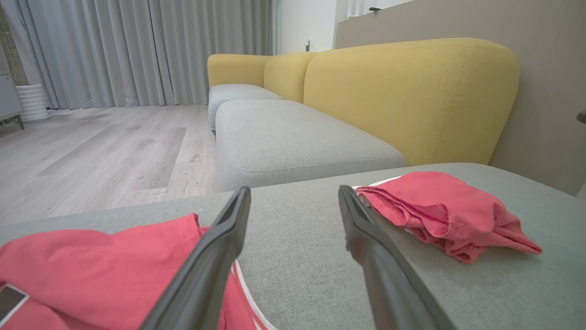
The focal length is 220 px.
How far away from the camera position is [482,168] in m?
0.538

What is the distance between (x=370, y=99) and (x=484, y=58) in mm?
384

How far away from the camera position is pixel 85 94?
2.721 metres

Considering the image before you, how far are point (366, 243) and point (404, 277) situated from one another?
0.018 metres

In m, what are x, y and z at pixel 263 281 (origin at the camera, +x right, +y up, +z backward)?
(-0.027, -0.098, -0.208)

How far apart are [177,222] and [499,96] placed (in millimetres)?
880

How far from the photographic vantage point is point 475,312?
187 mm

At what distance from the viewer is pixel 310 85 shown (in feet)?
4.789

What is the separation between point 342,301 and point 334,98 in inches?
44.41

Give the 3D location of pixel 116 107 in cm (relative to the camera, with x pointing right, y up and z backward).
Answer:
(-230.7, 89.8, -285.1)

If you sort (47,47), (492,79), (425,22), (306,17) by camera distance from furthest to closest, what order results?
(47,47) → (306,17) → (425,22) → (492,79)

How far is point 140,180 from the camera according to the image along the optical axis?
1.148m

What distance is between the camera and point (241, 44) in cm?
310.4

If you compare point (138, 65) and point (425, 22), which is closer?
point (425, 22)

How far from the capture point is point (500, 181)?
449mm

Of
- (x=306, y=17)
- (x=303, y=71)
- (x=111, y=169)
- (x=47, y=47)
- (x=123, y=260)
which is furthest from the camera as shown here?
(x=47, y=47)

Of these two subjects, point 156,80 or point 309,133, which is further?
point 156,80

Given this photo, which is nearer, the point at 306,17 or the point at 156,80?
the point at 306,17

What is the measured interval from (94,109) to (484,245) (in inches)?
149.50

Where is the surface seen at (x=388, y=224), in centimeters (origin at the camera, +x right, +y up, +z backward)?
(12.6, -6.4, -29.2)

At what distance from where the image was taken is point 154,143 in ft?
5.416

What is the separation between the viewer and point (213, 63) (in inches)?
95.78

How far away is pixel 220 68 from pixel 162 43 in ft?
3.497
